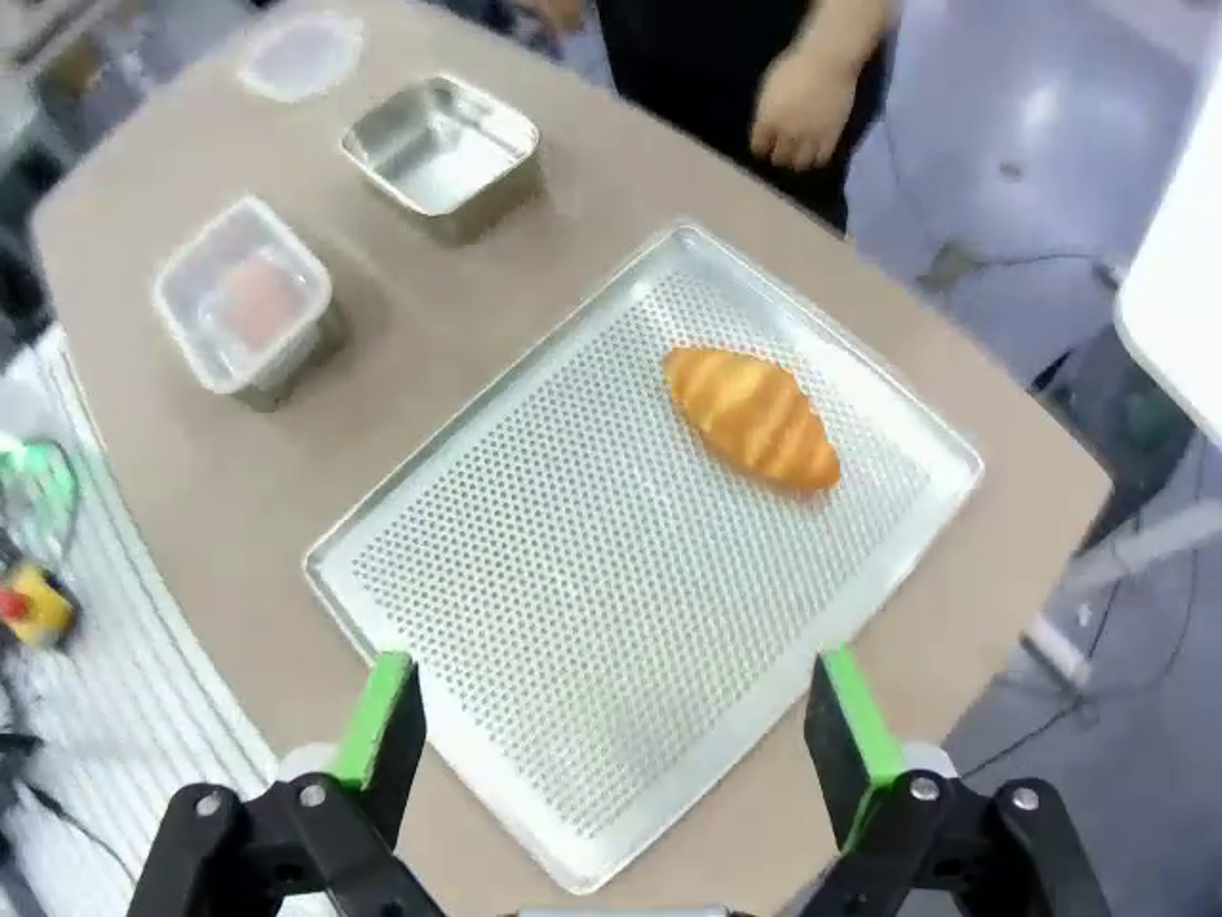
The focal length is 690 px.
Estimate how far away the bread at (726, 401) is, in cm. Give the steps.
True size ≈ 13.5 cm
Opposite edges: (663, 367), (836, 460)
Size in the image = √((836 − 663)² + (460 − 367)²) = 196 px
Depth = focal length × true size ÷ size in the image = 690 × 13.5 ÷ 196 = 47.5 cm
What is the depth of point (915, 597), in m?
0.437
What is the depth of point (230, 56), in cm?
74.9
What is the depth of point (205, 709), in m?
0.585
